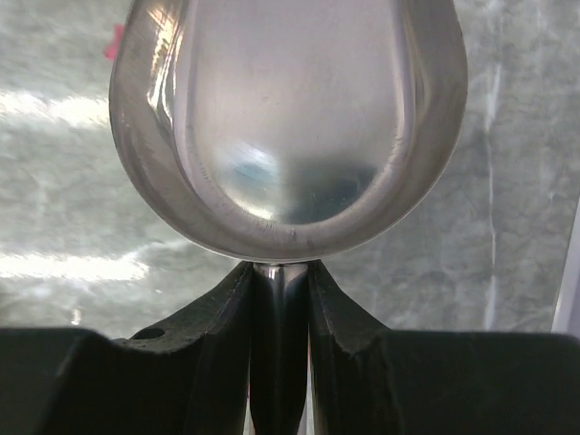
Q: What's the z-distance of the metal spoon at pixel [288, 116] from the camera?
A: 14.3 cm
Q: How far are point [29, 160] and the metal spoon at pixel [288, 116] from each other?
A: 12.5 cm
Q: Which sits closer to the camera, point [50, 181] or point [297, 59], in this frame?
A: point [297, 59]
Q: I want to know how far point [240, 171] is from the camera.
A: 14.2 cm
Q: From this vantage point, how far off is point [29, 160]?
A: 17.4 cm
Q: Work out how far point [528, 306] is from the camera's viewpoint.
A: 21.1 cm
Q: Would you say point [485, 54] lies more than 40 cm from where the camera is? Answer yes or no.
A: no
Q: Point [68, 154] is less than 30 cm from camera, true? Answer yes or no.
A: yes
